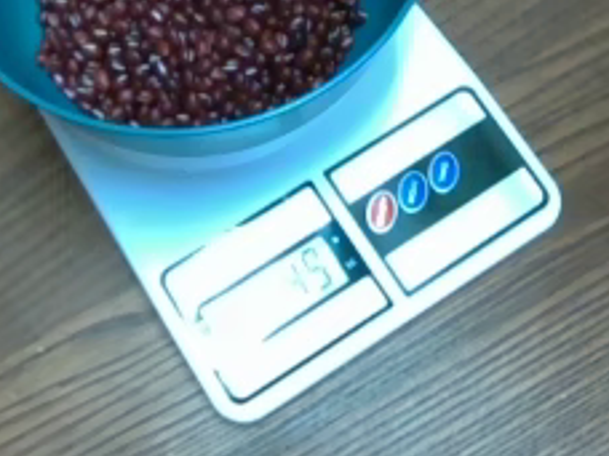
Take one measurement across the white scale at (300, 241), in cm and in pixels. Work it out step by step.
Physical size: about 15.1 cm
Edge pixels: (139, 277), (473, 77)
Apparent size = sqrt((473 - 139)^2 + (277 - 77)^2) = 389 px
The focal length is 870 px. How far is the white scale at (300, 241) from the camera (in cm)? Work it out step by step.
Depth = focal length * physical size / apparent size = 870 * 15.1 / 389 = 33.8 cm
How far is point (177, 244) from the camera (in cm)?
32.5
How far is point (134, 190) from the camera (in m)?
0.33
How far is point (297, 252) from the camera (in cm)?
32.3
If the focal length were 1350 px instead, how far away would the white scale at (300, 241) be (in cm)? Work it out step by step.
Depth = focal length * physical size / apparent size = 1350 * 15.1 / 389 = 52.4 cm
